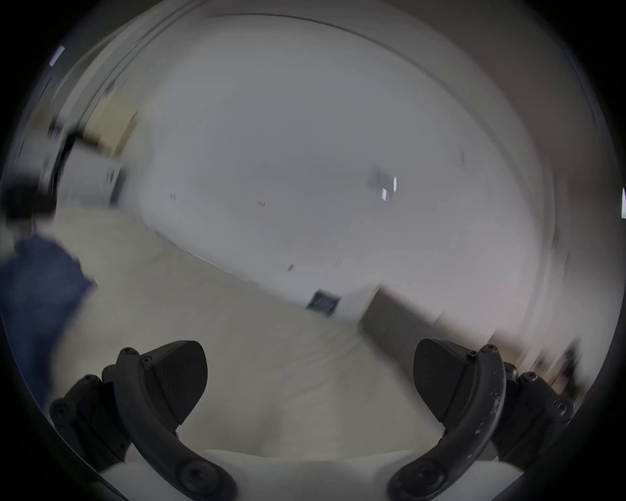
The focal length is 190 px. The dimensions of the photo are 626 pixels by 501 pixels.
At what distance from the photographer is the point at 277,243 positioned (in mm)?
1127

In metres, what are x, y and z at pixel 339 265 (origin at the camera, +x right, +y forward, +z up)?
(0.175, 1.201, -0.096)

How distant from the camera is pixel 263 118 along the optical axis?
1.017 meters

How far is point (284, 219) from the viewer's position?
1118 millimetres

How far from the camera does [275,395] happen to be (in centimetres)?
35.4

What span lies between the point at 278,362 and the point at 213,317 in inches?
9.97

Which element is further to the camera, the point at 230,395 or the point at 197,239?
the point at 197,239

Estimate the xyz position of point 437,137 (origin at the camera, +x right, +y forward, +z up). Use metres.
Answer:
(1.120, 1.208, 1.023)

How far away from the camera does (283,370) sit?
457 millimetres

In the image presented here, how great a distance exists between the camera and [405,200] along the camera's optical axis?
1223mm

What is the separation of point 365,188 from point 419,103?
3.652 feet

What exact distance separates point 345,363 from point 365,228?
84.9cm

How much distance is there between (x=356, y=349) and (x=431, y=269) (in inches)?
38.61

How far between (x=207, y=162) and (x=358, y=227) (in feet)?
3.603

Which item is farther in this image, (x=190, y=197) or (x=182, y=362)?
(x=190, y=197)

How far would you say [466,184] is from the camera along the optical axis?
130.4cm

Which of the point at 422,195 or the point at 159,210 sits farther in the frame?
the point at 422,195

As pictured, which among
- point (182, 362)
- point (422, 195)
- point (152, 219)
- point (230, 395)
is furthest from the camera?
point (422, 195)

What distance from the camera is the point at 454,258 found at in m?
1.348

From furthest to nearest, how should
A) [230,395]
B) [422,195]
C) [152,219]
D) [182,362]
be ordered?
[422,195], [152,219], [230,395], [182,362]

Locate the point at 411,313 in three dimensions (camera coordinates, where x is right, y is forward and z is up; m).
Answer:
(0.474, 0.776, -0.299)

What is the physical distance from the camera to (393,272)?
1.263 meters

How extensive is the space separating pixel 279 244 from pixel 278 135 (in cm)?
71.9
